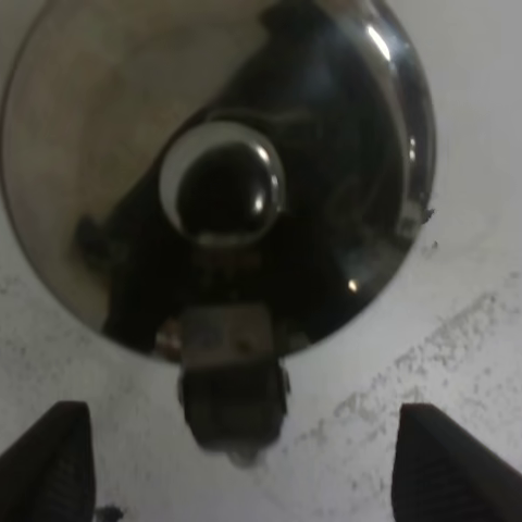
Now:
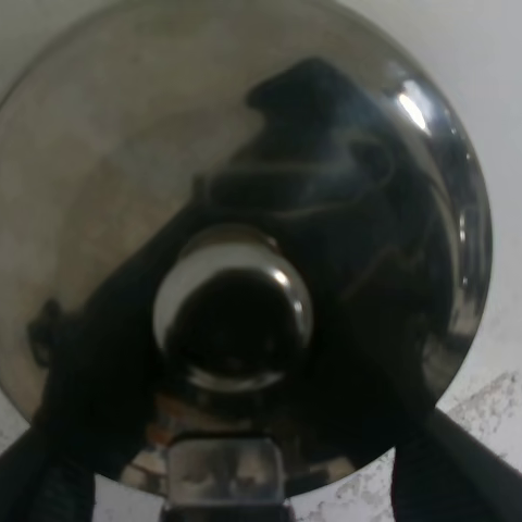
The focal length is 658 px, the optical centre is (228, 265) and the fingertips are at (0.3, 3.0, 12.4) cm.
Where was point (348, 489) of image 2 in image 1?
[345, 408]
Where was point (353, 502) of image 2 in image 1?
[351, 419]
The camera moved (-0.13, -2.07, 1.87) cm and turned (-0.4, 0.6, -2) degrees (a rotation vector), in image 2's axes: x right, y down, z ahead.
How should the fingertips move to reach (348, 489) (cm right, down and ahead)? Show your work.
Same point in image 1: (345, 408)
Lens distortion: small
With the camera's turn undone = (345, 408) rotated by (0.4, -0.6, 2) degrees = (333, 407)
Parallax in y = 407 − 489 = -82 px
Pixels from centre = 407 − 265 = 142 px
Depth = (focal length × move down − pixels from centre × move ahead) / parallax = (658 × (-2.07) − 142 × 1.87) / (-82) = (-1362.06 − 265.54) / (-82) = -1627.6 / (-82) = 19.8 cm
Right of the camera = (x − centre x) × depth / focal length = (348 − 228) × 19.8 / 658 = 3.6 cm
Down from the camera = (y − centre y) × depth / focal length = (489 − 265) × 19.8 / 658 = 6.7 cm
Offset = (right, down, depth) − fingertips = (3.6, 6.7, 19.8) − (0.3, 3.0, 12.4) = (3.3, 3.7, 7.4) cm
Is that point where the fingertips would close? no
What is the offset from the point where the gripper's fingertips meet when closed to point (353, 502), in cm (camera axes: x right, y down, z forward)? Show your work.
Same point in image 1: (351, 419)
Lens distortion: small
With the camera's turn undone = (351, 419) rotated by (0.4, -0.6, 2) degrees = (338, 418)
Parallax in y = 418 − 502 = -84 px
Pixels from centre = 418 − 265 = 153 px
Depth = (focal length × move down − pixels from centre × move ahead) / parallax = (658 × (-2.07) − 153 × 1.87) / (-84) = (-1362.06 − 286.11) / (-84) = -1648.17 / (-84) = 19.6 cm
Right of the camera = (x − centre x) × depth / focal length = (353 − 228) × 19.6 / 658 = 3.7 cm
Down from the camera = (y − centre y) × depth / focal length = (502 − 265) × 19.6 / 658 = 7.1 cm
Offset = (right, down, depth) − fingertips = (3.7, 7.1, 19.6) − (0.3, 3.0, 12.4) = (3.4, 4.1, 7.2) cm
Is that point where the fingertips would close? no
